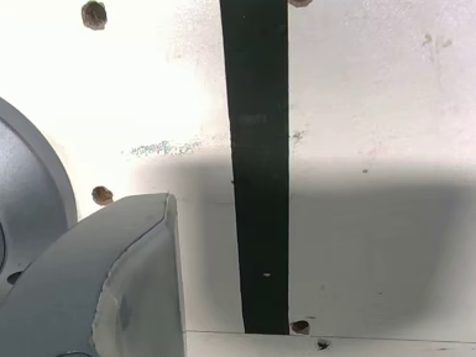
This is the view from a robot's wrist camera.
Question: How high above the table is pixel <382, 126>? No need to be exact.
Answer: Its height is 0 mm.

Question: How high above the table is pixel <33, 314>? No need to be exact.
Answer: Its height is 105 mm.

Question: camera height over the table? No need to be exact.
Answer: It's 161 mm up.

